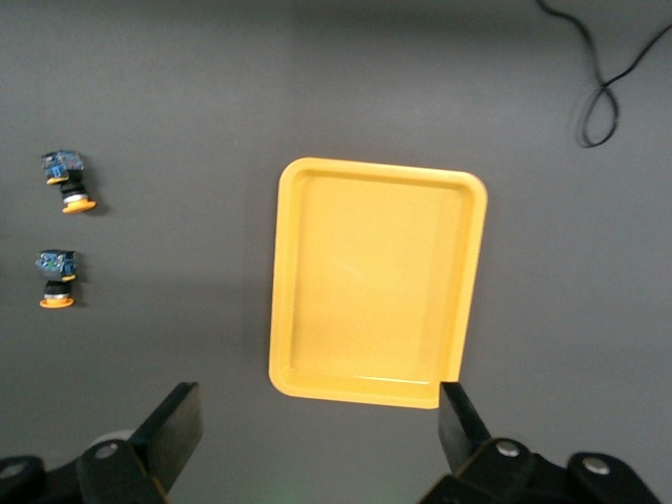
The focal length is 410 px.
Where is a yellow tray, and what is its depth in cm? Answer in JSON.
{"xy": [379, 240], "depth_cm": 55.4}
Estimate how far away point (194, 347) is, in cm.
59.9
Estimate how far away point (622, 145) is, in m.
0.520
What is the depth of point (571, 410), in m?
0.597
